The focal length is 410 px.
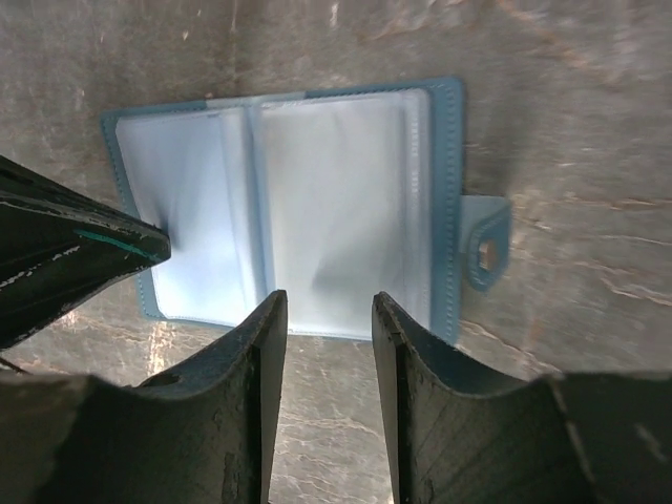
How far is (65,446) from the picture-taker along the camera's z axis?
3.2cm

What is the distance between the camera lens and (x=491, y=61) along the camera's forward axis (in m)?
0.14

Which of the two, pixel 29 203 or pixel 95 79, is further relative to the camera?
pixel 95 79

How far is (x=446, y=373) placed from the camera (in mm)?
78

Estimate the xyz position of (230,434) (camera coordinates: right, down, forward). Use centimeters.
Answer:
(-1.7, 3.0, 6.8)

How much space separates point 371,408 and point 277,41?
16.2 centimetres

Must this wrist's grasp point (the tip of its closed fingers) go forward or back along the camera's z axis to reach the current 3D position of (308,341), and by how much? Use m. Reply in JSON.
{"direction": "forward", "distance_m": 0.041}

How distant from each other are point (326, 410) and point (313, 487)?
1.94 inches

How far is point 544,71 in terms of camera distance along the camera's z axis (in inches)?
5.33

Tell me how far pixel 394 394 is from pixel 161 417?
66mm

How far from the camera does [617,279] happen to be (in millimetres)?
144

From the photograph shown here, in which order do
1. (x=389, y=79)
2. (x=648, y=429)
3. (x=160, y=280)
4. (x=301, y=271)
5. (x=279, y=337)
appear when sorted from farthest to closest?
(x=160, y=280) > (x=301, y=271) > (x=389, y=79) > (x=279, y=337) > (x=648, y=429)

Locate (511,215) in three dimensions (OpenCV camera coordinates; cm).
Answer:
(6.5, -1.4, 15.0)

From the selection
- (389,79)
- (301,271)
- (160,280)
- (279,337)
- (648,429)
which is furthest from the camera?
(160,280)

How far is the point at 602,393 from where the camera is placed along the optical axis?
0.03 m

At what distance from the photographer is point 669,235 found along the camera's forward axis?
13.6cm

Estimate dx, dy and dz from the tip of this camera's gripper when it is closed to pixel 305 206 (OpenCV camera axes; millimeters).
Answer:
(-10, -37, 17)

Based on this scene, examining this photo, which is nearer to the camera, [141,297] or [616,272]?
[616,272]

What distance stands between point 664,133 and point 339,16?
116 mm

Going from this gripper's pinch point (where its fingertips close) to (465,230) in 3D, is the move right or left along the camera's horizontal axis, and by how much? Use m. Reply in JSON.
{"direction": "right", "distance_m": 0.052}

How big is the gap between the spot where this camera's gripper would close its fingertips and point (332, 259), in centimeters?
2.6

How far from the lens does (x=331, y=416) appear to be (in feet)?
0.65

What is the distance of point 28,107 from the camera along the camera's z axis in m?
0.21

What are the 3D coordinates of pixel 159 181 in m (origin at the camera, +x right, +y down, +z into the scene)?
(-0.079, -0.033, 0.185)

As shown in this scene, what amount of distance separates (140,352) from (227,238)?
9.7 cm

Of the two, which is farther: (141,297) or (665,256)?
(141,297)

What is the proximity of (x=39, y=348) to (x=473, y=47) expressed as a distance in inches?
11.31
